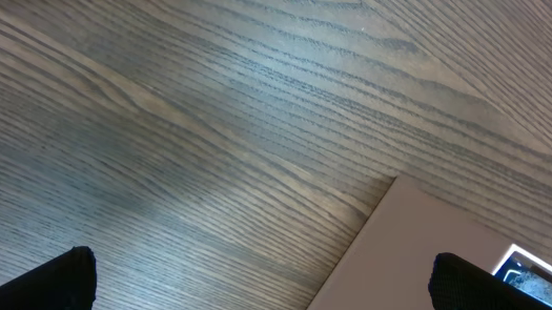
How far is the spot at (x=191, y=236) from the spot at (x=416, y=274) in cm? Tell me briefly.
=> 15.0 cm
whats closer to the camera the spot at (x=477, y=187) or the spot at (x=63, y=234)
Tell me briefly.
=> The spot at (x=63, y=234) is nearer the lens.
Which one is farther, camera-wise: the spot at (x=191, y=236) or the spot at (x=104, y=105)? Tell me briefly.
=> I think the spot at (x=191, y=236).
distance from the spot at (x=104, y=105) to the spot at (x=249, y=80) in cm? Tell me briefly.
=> They're about 9.2 cm apart.
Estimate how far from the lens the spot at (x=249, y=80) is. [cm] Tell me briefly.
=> Its depth is about 22.2 cm.
